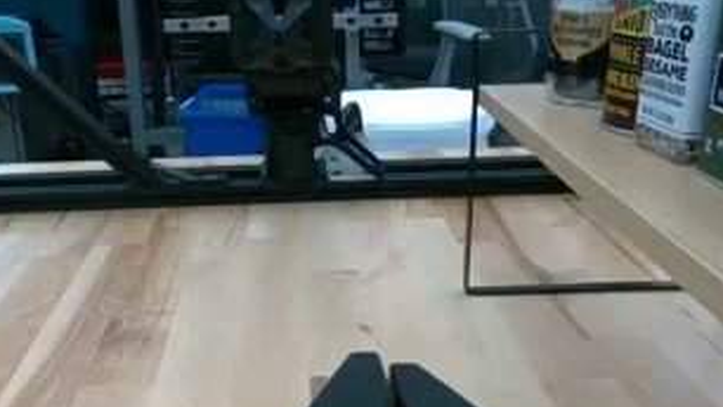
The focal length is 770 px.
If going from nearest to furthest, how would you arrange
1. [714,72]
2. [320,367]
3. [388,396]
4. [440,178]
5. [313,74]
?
[388,396] → [714,72] → [320,367] → [313,74] → [440,178]

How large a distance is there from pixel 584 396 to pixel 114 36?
2.75 metres

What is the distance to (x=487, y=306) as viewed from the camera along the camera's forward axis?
20.99 inches

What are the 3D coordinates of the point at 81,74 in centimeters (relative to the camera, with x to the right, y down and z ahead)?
(-99.1, -45.2, 266.9)

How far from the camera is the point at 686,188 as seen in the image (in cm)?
29.6

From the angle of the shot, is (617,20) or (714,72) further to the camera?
(617,20)

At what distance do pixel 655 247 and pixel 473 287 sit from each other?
1.003ft

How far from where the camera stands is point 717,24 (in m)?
0.31

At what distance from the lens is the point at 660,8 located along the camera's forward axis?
1.104 ft

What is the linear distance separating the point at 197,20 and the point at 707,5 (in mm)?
383

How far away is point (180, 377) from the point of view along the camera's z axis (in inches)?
17.37

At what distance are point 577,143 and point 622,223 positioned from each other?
8.9cm

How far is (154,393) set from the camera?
1.391 ft

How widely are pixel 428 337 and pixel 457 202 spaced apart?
0.28 meters

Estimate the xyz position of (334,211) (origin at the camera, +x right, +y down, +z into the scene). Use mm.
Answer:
(-27, 9, 724)

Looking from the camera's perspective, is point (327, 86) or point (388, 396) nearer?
point (388, 396)

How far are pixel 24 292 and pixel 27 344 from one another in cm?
8.6

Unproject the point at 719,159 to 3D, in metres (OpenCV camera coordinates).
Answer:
(0.136, -0.016, 0.301)

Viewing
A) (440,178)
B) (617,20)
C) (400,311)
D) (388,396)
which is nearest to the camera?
(388,396)

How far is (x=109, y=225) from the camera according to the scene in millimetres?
691

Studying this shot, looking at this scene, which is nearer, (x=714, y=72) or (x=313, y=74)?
(x=714, y=72)

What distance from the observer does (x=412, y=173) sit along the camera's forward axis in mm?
788

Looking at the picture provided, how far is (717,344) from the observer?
48.4 centimetres
